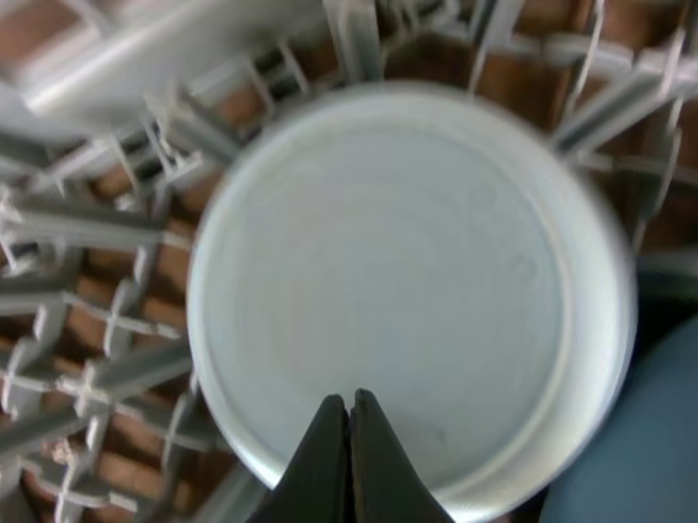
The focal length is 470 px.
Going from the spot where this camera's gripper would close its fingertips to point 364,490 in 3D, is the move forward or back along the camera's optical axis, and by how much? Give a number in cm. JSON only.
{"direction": "back", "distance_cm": 3.6}

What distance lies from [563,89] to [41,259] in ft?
0.75

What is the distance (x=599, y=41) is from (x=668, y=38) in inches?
1.15

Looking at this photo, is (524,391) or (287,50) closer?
(524,391)

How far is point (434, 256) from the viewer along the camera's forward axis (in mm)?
111

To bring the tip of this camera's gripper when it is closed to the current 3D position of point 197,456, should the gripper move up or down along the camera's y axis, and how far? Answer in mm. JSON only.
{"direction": "down", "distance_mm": 51}

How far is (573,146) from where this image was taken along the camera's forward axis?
155 millimetres

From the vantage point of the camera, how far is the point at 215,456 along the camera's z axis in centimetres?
20.2

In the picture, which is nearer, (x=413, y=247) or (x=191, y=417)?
(x=413, y=247)

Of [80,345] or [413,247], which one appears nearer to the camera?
[413,247]

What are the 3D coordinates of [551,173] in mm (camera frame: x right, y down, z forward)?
(45, -19, 105)

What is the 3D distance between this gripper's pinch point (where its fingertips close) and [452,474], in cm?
3.3

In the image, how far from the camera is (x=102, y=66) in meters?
0.16

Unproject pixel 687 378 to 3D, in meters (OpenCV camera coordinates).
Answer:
(0.082, 0.028, 0.115)

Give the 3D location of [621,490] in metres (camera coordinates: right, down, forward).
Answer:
(0.065, 0.055, 0.114)

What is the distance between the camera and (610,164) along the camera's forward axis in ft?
0.57

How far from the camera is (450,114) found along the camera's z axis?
0.356 ft

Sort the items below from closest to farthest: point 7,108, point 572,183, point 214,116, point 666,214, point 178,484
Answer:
point 572,183, point 214,116, point 7,108, point 666,214, point 178,484

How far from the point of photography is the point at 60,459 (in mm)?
207

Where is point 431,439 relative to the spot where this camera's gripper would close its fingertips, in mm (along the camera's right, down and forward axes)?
(21, 7, 14)

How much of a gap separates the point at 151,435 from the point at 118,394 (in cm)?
9.8

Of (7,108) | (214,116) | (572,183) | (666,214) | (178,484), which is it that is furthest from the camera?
(178,484)

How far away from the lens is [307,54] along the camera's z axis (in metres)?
0.20

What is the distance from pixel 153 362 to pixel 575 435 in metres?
0.12

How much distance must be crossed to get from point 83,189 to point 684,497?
23.4cm

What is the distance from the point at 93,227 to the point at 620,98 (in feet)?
0.52

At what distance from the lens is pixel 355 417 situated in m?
0.08
